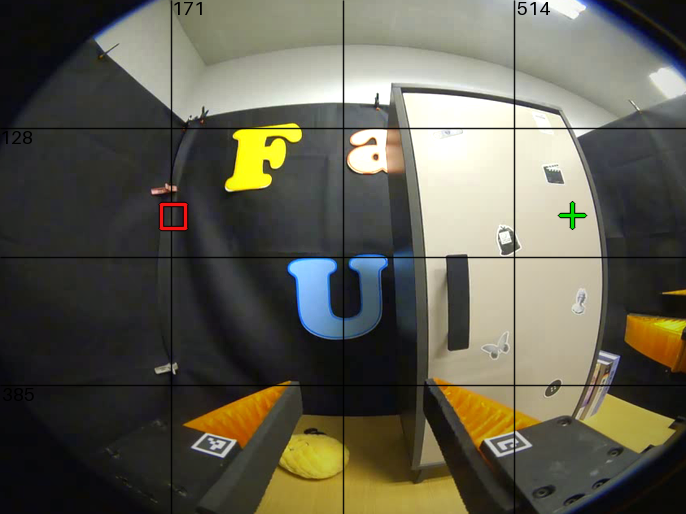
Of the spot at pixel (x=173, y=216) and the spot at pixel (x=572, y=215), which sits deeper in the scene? The spot at pixel (x=173, y=216)
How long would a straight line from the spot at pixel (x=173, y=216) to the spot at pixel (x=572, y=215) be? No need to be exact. 117 cm
